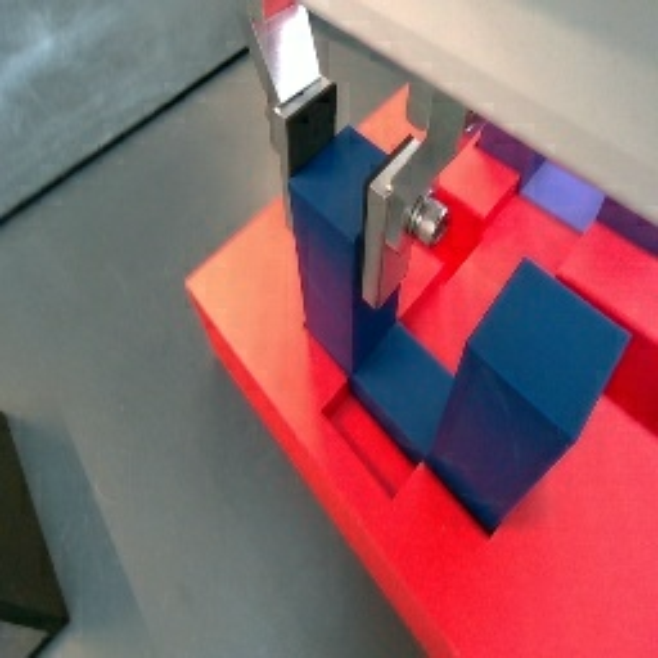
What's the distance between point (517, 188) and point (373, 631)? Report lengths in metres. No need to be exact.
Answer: 0.19 metres
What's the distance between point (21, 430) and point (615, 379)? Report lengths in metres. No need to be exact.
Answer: 0.34 metres
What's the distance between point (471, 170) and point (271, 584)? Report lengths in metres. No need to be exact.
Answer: 0.20 metres
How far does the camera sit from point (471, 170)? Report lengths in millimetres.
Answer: 229 millimetres
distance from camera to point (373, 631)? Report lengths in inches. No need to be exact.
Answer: 7 inches
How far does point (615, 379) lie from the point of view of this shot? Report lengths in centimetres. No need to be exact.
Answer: 20 centimetres
